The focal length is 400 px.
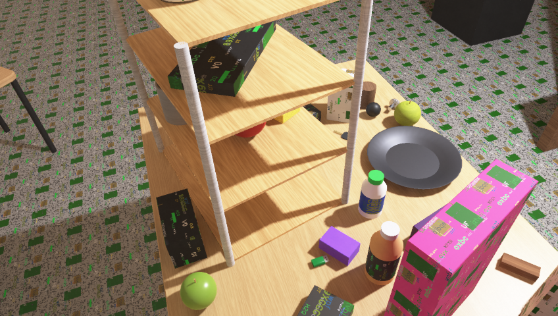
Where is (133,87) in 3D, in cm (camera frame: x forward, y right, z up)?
(246.5, -89.8, 43.2)

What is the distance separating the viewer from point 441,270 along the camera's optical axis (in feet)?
1.45

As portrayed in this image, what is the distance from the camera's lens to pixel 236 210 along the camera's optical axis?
0.87 meters

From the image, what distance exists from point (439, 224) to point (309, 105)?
657 millimetres

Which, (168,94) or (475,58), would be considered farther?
(475,58)

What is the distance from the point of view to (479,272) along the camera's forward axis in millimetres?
621

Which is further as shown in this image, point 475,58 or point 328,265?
point 475,58

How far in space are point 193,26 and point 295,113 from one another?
15.36 inches

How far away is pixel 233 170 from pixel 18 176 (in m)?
1.69

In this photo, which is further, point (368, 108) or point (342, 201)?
point (368, 108)

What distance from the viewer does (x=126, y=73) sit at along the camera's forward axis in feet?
8.50

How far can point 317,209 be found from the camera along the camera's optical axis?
0.86m

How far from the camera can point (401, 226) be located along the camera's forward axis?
2.722 feet

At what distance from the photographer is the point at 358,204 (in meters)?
0.86

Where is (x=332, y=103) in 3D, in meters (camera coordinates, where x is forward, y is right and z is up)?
(1.053, 0.141, 0.143)

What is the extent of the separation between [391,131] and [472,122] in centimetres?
130.1

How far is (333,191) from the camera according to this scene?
2.952 ft

